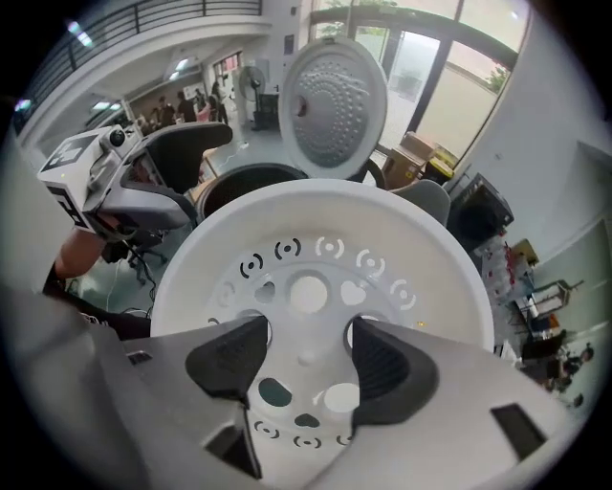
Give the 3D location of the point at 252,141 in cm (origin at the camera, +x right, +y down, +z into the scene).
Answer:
(-124.4, -240.7, 269.6)

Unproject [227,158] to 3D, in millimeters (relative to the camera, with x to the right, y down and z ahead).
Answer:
(-1551, -1724, 2294)

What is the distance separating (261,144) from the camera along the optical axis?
2.608 m

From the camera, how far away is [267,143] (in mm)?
2632

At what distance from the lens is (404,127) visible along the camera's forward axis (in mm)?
1970

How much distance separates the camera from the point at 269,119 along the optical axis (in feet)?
11.205

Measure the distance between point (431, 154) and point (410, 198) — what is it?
5.903ft

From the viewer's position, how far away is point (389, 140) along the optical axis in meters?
2.354

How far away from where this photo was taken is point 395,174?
1952mm

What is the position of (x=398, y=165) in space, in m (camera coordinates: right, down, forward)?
(1.354, -1.272, 1.823)

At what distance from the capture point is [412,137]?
5.496 ft

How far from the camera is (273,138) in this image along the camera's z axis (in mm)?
2768

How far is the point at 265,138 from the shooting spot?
2.775 metres
